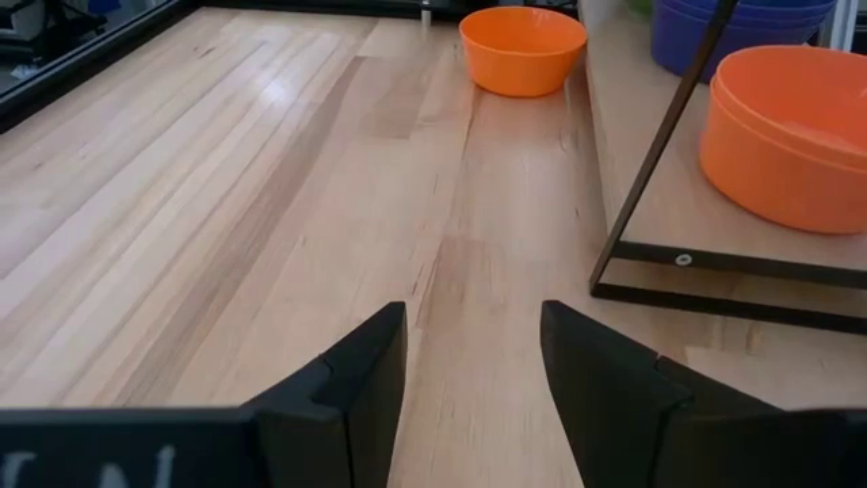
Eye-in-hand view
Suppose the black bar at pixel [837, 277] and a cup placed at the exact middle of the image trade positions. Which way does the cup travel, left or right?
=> right
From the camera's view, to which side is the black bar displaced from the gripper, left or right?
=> right
